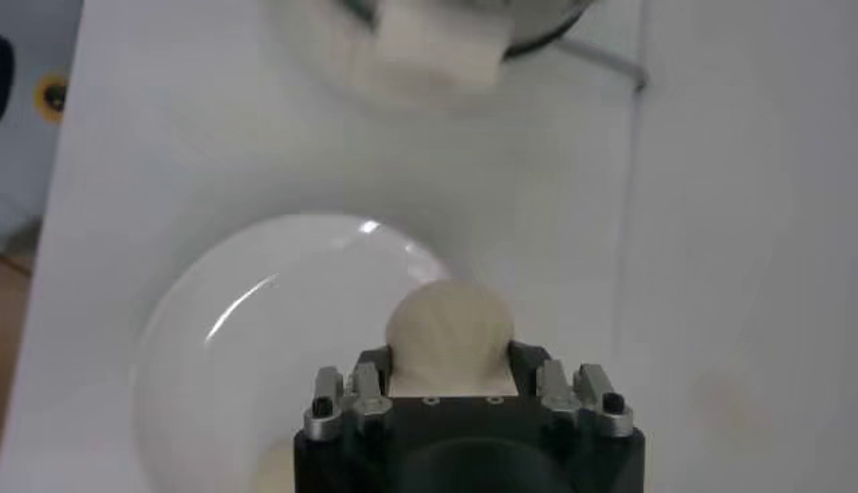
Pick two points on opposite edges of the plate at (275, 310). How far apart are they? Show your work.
Physical size ≈ 27.7 cm
Edges: (142, 462), (366, 219)
Size in pixels = √((366 − 142)² + (462 − 219)²) = 330 px
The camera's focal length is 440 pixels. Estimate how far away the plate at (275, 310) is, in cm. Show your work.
Distance from the camera = focal length × physical size ÷ size in pixels = 440 × 27.7 ÷ 330 = 36.9 cm
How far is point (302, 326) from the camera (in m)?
0.41
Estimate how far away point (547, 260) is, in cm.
50.4
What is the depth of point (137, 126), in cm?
36.9
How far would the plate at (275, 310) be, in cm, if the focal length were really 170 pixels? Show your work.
Distance from the camera = focal length × physical size ÷ size in pixels = 170 × 27.7 ÷ 330 = 14.3 cm
